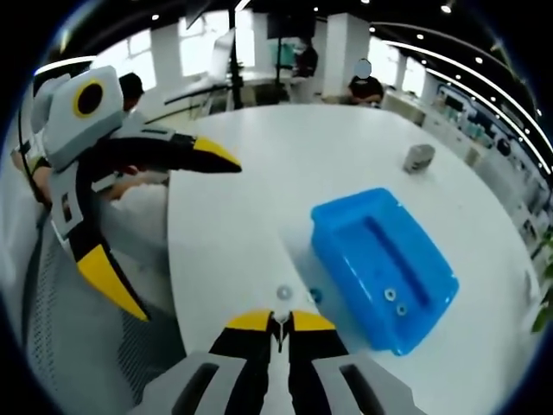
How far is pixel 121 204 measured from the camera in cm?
51.5

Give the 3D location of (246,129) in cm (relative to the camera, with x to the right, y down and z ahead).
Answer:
(-8.6, -24.9, 44.9)

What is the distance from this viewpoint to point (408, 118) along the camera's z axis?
2.058m

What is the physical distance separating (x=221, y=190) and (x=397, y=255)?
0.277 m

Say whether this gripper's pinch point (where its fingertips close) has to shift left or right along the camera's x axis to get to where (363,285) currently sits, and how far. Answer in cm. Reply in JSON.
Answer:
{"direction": "right", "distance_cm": 6.7}

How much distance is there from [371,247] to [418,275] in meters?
0.078

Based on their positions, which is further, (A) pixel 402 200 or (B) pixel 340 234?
(A) pixel 402 200

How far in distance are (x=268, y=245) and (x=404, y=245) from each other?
17.7 centimetres

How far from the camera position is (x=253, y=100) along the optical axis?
88.47 inches

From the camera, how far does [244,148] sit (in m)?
0.373

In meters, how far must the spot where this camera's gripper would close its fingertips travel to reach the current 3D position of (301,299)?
0.059

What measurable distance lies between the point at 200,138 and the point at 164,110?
4.178 m

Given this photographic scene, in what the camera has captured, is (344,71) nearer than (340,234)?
No

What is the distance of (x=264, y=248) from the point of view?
217 mm

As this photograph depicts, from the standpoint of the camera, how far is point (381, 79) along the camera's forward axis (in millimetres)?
3152

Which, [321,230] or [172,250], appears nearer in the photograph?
[321,230]

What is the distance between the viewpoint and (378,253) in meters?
0.210

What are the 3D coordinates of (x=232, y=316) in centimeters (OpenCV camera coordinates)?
(-4.6, 9.6, 16.3)

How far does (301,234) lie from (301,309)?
0.309ft

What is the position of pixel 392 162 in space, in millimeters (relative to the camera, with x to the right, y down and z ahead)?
(282, -146, 374)

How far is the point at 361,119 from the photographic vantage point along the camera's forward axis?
58.0 cm

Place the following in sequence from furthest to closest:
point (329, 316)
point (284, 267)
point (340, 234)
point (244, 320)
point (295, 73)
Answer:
point (295, 73) > point (340, 234) > point (284, 267) > point (329, 316) > point (244, 320)

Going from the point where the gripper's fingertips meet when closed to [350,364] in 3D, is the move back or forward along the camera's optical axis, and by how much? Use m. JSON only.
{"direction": "back", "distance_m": 0.079}

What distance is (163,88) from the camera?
2.404 metres

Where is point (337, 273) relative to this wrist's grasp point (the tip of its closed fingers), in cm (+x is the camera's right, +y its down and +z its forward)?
(5.6, -0.8, 5.0)

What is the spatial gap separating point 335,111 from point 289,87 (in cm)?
161.2

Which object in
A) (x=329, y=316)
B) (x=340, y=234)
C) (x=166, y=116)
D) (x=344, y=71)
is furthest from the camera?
(x=166, y=116)
